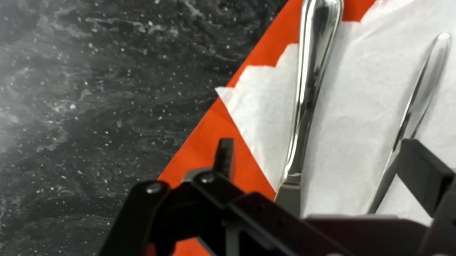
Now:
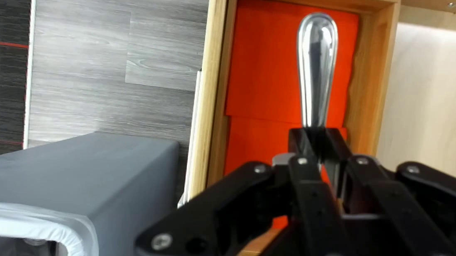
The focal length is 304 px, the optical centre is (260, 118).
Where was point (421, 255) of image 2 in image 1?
on the gripper
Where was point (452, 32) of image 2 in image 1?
out of view
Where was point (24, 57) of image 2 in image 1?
out of view
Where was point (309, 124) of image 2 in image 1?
moved
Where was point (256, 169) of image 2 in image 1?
on the gripper
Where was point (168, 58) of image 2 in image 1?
out of view
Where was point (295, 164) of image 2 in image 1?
on the gripper
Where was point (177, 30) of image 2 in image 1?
out of view
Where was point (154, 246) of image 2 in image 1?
on the gripper
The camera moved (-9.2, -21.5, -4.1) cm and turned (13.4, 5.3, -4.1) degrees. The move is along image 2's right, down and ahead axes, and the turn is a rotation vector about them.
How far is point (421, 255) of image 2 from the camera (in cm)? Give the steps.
In image 1: it moves with the camera, so can't triangulate
Depth by eye ≈ 7.1 cm
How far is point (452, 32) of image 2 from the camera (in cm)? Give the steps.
In image 1: out of view, so can't triangulate
Depth by eye ≈ 34.4 cm
